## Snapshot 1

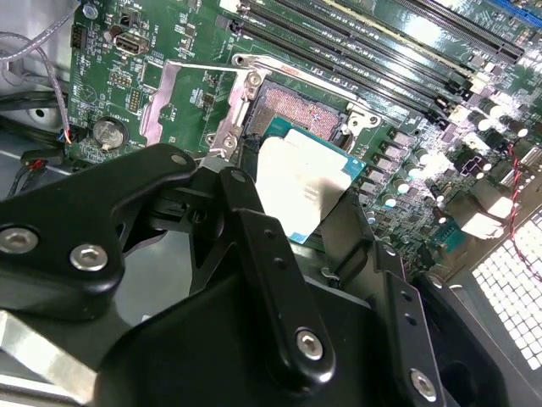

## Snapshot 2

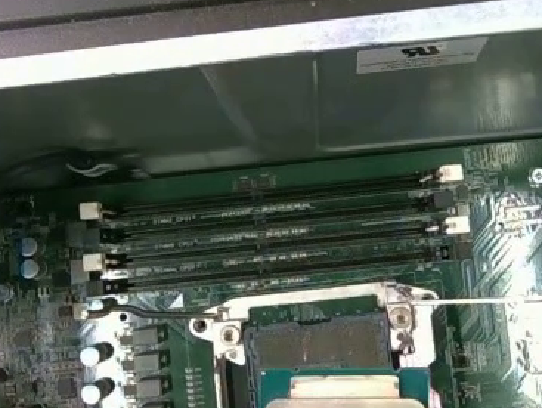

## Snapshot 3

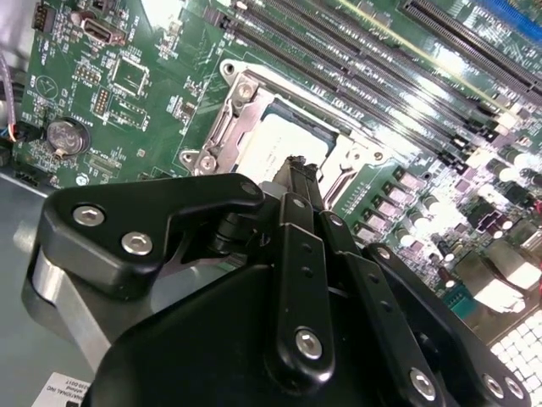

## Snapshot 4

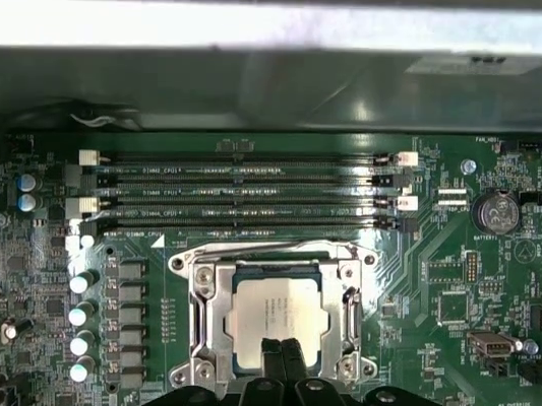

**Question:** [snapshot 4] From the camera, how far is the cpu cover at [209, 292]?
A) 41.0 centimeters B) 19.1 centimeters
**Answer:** B

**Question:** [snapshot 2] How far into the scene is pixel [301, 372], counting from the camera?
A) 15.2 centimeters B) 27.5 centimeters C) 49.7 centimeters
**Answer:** A

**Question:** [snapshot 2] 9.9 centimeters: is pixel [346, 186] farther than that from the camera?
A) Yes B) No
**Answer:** A

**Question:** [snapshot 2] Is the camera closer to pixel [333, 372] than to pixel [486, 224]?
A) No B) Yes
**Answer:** B

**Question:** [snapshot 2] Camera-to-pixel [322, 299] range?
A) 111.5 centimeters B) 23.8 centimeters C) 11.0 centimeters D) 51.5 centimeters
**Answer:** B

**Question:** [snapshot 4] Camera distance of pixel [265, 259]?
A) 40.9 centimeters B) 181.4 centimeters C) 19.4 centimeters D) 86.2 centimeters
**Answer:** C

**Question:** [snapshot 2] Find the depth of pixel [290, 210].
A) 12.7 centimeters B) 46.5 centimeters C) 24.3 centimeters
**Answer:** C

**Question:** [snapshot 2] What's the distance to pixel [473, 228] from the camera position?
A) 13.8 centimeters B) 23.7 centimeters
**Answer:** B

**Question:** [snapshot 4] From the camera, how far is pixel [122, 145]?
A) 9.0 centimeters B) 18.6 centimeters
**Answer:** B

